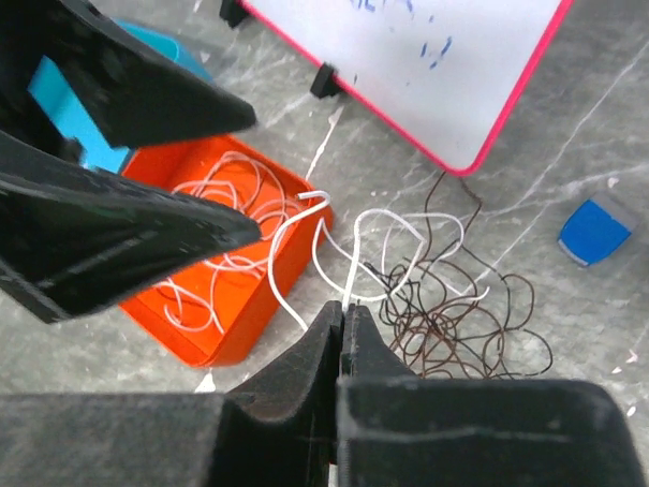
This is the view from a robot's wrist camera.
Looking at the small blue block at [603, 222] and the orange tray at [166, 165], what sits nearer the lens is the small blue block.
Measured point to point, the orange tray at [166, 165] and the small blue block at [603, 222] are 16.3 in apart.
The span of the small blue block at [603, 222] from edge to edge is 2.3 in.
